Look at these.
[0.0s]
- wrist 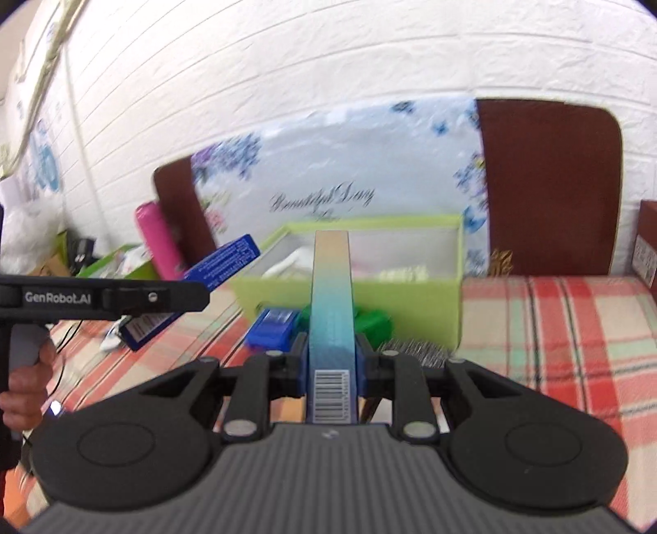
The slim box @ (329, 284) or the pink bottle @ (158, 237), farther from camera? The pink bottle.
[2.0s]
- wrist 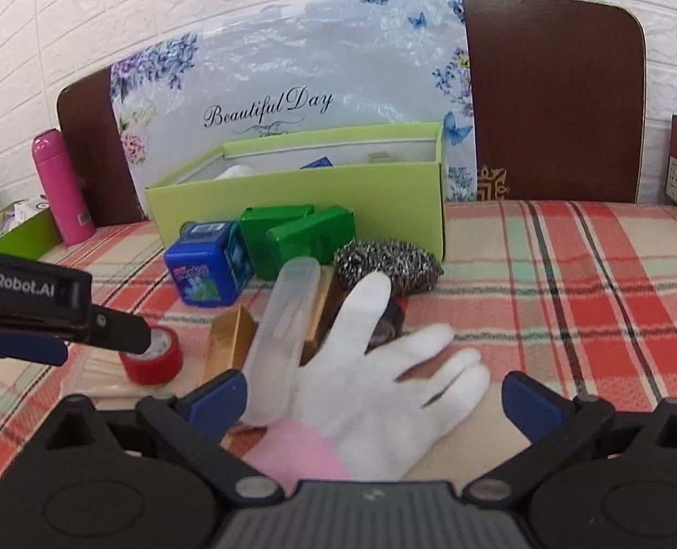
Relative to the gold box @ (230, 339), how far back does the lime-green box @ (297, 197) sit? 9.7 centimetres.
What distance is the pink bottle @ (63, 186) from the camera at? 52.6 centimetres.
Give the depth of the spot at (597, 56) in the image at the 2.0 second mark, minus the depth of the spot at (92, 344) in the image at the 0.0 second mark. -13.3 centimetres.
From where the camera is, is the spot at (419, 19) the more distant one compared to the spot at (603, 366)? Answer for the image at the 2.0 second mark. Yep.
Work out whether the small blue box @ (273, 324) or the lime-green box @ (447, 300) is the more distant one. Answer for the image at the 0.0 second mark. The small blue box.
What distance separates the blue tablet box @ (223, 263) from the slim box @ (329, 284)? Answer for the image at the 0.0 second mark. 7.4 centimetres.
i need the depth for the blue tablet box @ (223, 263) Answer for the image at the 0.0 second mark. 18.7 centimetres.
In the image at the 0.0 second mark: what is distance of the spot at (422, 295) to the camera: 27.4 centimetres.
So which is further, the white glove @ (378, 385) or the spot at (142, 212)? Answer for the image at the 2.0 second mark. The spot at (142, 212).
